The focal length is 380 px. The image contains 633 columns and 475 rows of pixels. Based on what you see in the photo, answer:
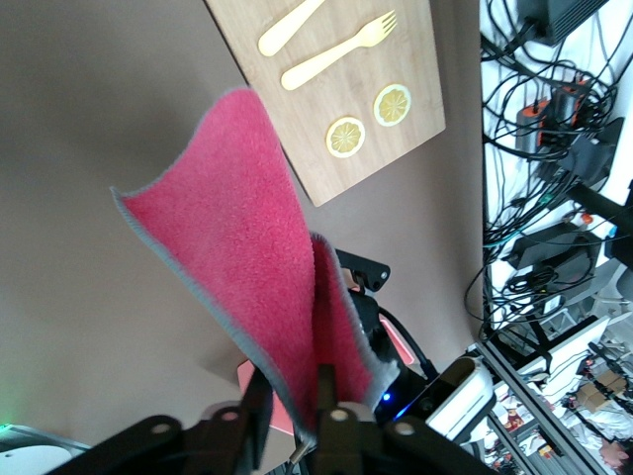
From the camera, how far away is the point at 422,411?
27.1 centimetres

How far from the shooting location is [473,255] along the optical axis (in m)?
0.892

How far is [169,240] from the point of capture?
0.507 feet

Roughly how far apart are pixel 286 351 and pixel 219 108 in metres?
0.117

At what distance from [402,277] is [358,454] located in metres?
0.758

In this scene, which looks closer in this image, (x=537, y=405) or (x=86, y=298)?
(x=86, y=298)

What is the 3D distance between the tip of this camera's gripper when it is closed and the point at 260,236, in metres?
0.066

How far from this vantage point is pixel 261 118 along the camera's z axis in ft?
0.619

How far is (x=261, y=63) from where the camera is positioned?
1.421 feet

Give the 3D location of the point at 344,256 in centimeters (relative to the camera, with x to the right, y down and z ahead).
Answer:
(2.3, 1.4, 36.0)

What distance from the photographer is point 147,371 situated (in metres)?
0.697

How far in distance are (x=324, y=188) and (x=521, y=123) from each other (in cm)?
39.1

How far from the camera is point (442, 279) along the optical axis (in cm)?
90.4

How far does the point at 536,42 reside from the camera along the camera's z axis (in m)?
0.575

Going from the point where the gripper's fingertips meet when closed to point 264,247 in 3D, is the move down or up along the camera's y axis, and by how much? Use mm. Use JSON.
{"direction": "up", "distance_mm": 60}

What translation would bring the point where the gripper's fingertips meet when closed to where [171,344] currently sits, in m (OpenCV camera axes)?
(-0.252, 0.121, 0.513)

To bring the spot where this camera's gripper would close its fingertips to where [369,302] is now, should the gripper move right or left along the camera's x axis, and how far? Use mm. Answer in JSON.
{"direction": "right", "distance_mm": 48}

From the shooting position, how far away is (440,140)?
0.624m

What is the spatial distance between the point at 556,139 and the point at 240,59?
2.007ft

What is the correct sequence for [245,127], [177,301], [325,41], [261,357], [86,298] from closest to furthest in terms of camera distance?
[261,357]
[245,127]
[325,41]
[86,298]
[177,301]

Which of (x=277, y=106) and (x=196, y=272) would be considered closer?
(x=196, y=272)

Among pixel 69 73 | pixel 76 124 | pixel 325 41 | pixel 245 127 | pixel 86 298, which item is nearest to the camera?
pixel 245 127

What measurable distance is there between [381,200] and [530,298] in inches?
30.16

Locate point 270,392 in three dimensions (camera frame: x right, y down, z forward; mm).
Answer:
(-19, 58, 147)

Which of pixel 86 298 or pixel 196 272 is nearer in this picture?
pixel 196 272

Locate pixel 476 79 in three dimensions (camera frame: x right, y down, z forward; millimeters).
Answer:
(237, -245, 577)

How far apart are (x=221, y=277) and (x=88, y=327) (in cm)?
53.8
